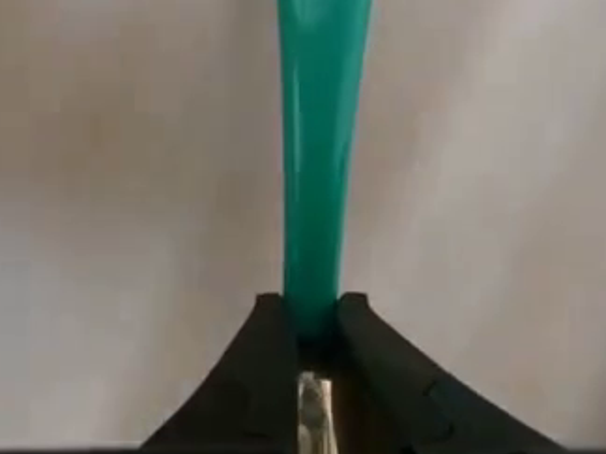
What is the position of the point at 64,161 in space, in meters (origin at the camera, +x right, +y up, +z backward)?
(-0.043, 0.012, -0.103)

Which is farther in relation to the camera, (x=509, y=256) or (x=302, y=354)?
(x=509, y=256)

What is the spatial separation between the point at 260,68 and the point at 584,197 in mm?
110

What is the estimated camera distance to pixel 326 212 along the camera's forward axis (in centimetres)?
9.6

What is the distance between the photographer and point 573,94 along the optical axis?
158 mm

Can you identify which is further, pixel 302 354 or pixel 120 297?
pixel 120 297

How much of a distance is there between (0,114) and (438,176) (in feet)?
0.322

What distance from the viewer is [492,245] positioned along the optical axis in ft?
0.550

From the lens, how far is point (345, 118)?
0.095m

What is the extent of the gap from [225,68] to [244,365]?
0.196 feet

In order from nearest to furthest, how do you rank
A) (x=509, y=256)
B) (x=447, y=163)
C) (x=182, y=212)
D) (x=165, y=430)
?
(x=165, y=430) → (x=182, y=212) → (x=447, y=163) → (x=509, y=256)

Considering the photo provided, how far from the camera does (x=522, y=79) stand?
0.148m

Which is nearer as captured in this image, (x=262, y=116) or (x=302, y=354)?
(x=302, y=354)

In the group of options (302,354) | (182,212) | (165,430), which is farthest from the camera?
(182,212)

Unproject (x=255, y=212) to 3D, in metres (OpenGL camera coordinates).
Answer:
(-0.010, 0.003, -0.127)

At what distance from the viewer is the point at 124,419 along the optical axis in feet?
0.437

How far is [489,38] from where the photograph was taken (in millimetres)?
138

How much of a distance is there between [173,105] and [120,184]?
1.8 centimetres

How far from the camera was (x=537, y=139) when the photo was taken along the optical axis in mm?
159

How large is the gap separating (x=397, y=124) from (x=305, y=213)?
4.9 cm

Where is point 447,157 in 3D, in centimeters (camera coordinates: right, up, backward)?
(3.4, 1.7, -14.7)

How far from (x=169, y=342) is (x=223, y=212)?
0.105ft

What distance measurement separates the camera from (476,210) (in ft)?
0.521
